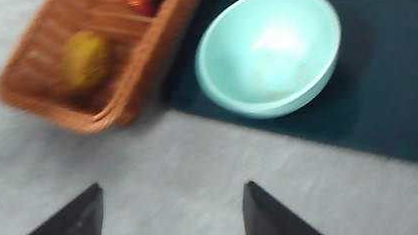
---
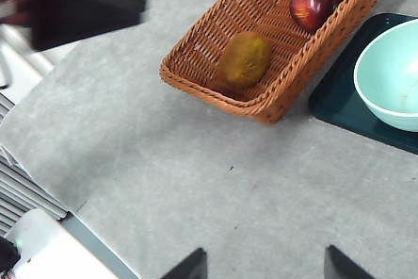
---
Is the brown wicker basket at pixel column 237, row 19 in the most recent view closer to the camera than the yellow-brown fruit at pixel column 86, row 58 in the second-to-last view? No
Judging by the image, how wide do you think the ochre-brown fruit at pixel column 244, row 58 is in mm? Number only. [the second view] 56
